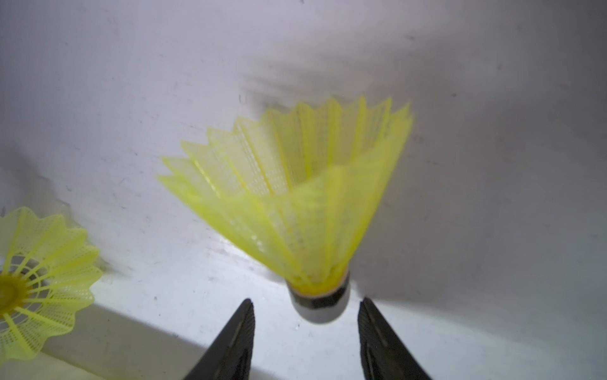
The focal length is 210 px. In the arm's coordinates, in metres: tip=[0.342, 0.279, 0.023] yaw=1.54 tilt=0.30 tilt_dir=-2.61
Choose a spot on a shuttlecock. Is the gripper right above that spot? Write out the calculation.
Shuttlecock: pixel (49, 273)
Going straight down, the gripper lands at: (307, 292)
Gap right in the image ~ -0.137 m
Gap up in the image ~ 0.004 m
Image right, in the arm's axes = (cos(yaw), sin(yaw)) = (cos(1.54), sin(1.54)) = (0.031, 1.000)
Image up, in the arm's axes = (-sin(yaw), cos(yaw)) = (-1.000, 0.031)
Move = gap right * image right + gap up * image up = -0.137 * (0.031, 1.000) + 0.004 * (-1.000, 0.031) = (-0.008, -0.137) m
New position = tip + move = (0.342, 0.279) + (-0.008, -0.137) = (0.334, 0.142) m
Distance to move = sqrt((-0.008)**2 + (-0.137)**2) = 0.137 m
Lined up (within 0.02 m)? 0.137 >= 0.02, so no
